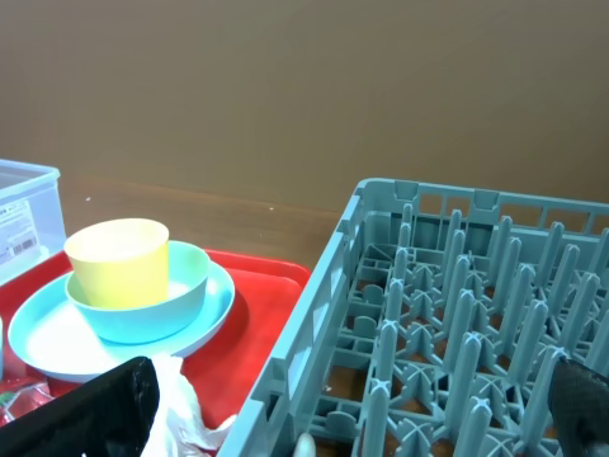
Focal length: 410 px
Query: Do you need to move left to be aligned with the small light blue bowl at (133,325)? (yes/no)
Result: yes
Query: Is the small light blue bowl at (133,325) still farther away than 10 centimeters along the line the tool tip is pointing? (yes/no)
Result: yes
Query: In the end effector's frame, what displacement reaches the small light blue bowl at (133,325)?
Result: left: 17.6 centimeters, then down: 13.5 centimeters, then forward: 19.0 centimeters
